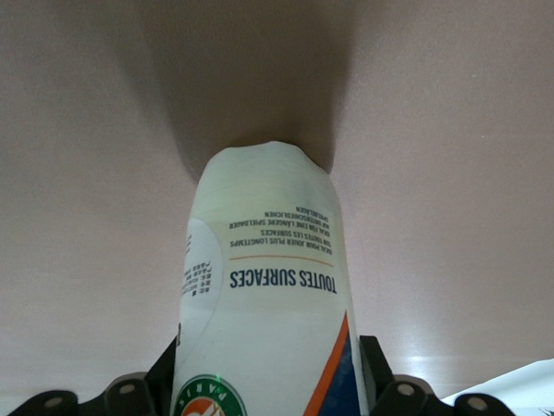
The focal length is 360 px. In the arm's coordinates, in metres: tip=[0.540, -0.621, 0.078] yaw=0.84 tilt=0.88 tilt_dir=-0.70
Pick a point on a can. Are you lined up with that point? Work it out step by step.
Can: pixel (268, 306)
Going straight down, the gripper lands at: (274, 207)
Error right in the picture: about 0.001 m
Error up in the picture: about 0.060 m (measured parallel to the ground, though from here the point appears below the landing spot)
Picture right, in the arm's axes = (cos(yaw), sin(yaw)) = (cos(0.84), sin(0.84)) = (0.667, 0.745)
Picture up, in the arm's axes = (-sin(yaw), cos(yaw)) = (-0.745, 0.667)
Move = error right * picture right + error up * picture up = 0.001 * (0.667, 0.745) + 0.060 * (-0.745, 0.667) = (-0.044, 0.041) m
Goal = tip + move = (0.540, -0.621) + (-0.044, 0.041) = (0.496, -0.580) m
Distance to move = sqrt((-0.044)^2 + 0.041^2) = 0.060 m
Lined up (within 0.02 m)? 0.060 >= 0.02, so no
